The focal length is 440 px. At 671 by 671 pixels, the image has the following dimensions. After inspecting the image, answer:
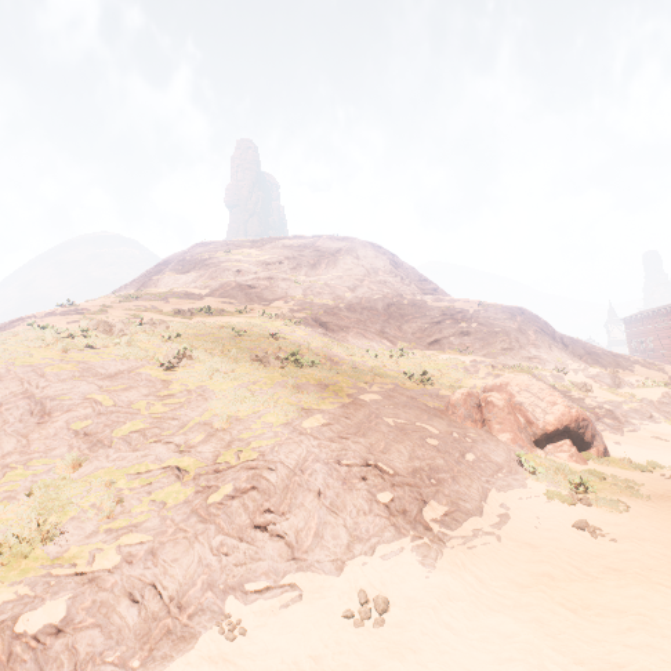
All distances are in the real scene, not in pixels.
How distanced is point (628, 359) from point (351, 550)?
49646 mm

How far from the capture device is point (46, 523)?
742 centimetres

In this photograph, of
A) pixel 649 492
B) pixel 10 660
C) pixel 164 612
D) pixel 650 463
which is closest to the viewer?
pixel 10 660

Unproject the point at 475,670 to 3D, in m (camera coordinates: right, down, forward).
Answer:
(1.82, 4.27, 5.84)

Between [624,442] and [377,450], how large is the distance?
479 inches

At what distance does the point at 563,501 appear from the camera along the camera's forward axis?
10.7 m

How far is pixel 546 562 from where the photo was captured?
8.30 metres

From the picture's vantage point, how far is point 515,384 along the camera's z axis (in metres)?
15.9

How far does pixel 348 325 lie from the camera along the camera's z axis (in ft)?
107

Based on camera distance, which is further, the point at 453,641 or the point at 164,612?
the point at 164,612

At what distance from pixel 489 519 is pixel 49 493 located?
28.0ft

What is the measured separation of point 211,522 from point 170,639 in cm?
191

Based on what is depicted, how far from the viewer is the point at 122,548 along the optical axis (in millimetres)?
7430

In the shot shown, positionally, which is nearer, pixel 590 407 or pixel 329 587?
pixel 329 587

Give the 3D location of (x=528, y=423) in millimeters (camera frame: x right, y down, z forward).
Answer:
(6372, 2870, 14377)

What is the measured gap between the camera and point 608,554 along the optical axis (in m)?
8.59

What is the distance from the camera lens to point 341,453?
10408 mm

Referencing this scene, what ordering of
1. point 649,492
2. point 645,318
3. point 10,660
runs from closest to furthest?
point 10,660 → point 649,492 → point 645,318

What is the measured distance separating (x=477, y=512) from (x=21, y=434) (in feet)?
32.7

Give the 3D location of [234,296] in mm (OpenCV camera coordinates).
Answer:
(-8065, -3233, 36094)

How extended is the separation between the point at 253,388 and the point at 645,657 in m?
9.94

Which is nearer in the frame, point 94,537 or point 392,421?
point 94,537

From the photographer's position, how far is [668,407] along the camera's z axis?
2510 centimetres
